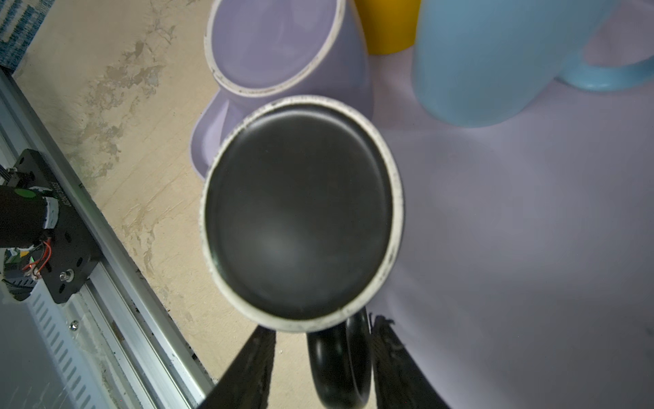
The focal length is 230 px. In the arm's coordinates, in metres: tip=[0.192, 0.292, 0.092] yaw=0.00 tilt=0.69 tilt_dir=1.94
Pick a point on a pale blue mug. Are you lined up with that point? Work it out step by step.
Pale blue mug: pixel (491, 50)
Going straight down, the gripper lands at: (320, 333)
Error right in the image ≈ 0.074 m
Error up in the image ≈ 0.107 m
Image right, in the arm's axes = (cos(yaw), sin(yaw)) = (cos(0.00), sin(0.00)) = (1.000, 0.000)
Image up, in the arm's axes = (-sin(yaw), cos(yaw)) = (0.000, 1.000)
Move = error right × image right + error up × image up = 0.074 × (1.000, 0.000) + 0.107 × (0.000, 1.000) = (0.074, 0.107) m
Target = tip + move = (0.192, 0.292) + (0.074, 0.107) = (0.266, 0.399) m
Distance to move = √(0.074² + 0.107²) = 0.130 m
Lined up (within 0.02 m)? 0.130 ≥ 0.02, so no
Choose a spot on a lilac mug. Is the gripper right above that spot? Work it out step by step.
Lilac mug: pixel (280, 47)
Going straight down, the gripper lands at: (320, 333)
Error right in the image ≈ -0.014 m
Error up in the image ≈ 0.117 m
Image right, in the arm's axes = (cos(yaw), sin(yaw)) = (cos(0.00), sin(0.00)) = (1.000, 0.000)
Image up, in the arm's axes = (-sin(yaw), cos(yaw)) = (0.000, 1.000)
Move = error right × image right + error up × image up = -0.014 × (1.000, 0.000) + 0.117 × (0.000, 1.000) = (-0.014, 0.117) m
Target = tip + move = (0.192, 0.292) + (-0.014, 0.117) = (0.178, 0.409) m
Distance to move = √((-0.014)² + 0.117²) = 0.118 m
Lined up (within 0.02 m)? 0.118 ≥ 0.02, so no
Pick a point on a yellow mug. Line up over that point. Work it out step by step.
Yellow mug: pixel (389, 17)
Going straight down, the gripper lands at: (320, 333)
Error right in the image ≈ 0.036 m
Error up in the image ≈ 0.163 m
Image right, in the arm's axes = (cos(yaw), sin(yaw)) = (cos(0.00), sin(0.00)) = (1.000, 0.000)
Image up, in the arm's axes = (-sin(yaw), cos(yaw)) = (0.000, 1.000)
Move = error right × image right + error up × image up = 0.036 × (1.000, 0.000) + 0.163 × (0.000, 1.000) = (0.036, 0.163) m
Target = tip + move = (0.192, 0.292) + (0.036, 0.163) = (0.228, 0.455) m
Distance to move = √(0.036² + 0.163²) = 0.167 m
Lined up to begin with (within 0.02 m)? 0.167 ≥ 0.02, so no
